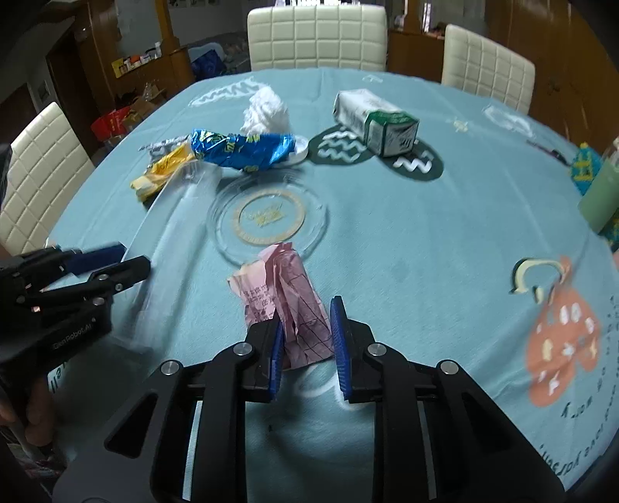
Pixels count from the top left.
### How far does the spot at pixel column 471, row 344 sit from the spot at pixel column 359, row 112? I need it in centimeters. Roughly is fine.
About 23 cm apart.

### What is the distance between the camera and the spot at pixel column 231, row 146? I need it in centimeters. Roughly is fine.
The camera is 17 cm from the spot at pixel column 231, row 146.

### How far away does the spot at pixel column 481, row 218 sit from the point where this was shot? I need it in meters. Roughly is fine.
0.17 m or so.

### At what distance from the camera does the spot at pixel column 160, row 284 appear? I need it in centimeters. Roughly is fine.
Approximately 15 cm.

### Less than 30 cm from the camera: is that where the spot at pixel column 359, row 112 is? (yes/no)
yes

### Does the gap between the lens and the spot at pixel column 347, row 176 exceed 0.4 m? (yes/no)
no

